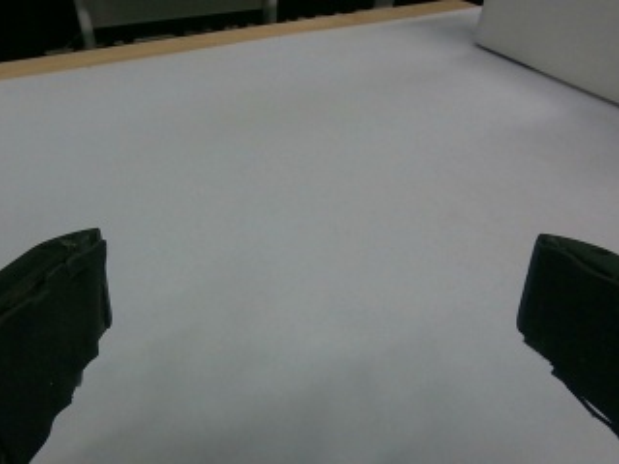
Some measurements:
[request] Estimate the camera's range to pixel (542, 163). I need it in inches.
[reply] approximately 12.0 inches
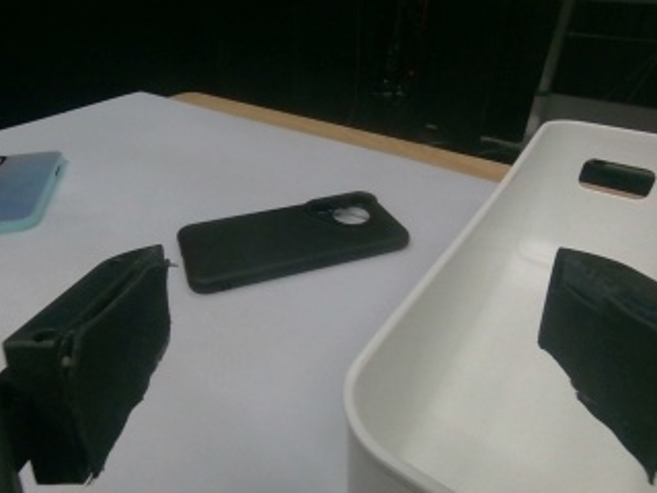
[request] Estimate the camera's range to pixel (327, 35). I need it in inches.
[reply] approximately 58.2 inches
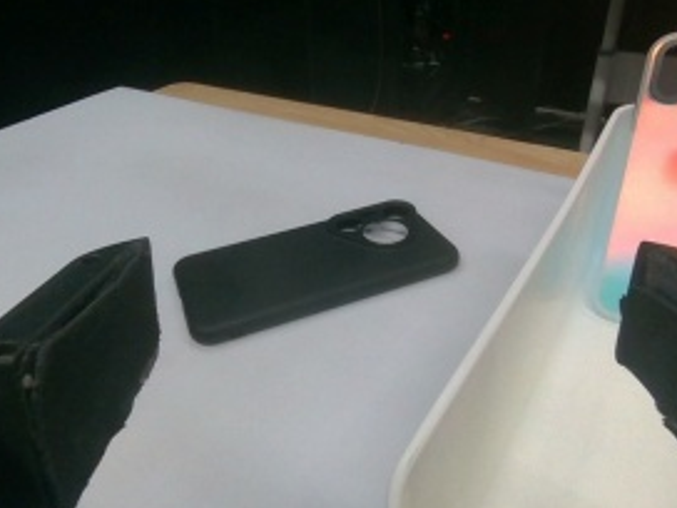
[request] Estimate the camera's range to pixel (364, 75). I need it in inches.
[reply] approximately 62.2 inches
